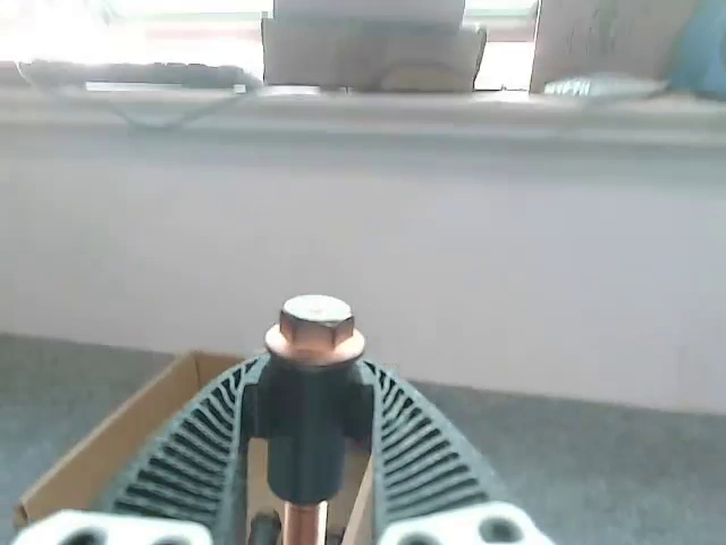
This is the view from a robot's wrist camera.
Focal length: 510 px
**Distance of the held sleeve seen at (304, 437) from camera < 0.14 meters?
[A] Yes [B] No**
A

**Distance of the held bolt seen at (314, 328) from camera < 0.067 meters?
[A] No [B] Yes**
A

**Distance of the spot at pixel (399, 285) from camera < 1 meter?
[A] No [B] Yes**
B

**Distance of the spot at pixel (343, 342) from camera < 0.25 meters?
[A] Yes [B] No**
A

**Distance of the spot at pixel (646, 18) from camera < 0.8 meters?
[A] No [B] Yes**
B

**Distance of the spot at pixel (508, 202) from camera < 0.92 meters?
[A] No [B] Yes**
B

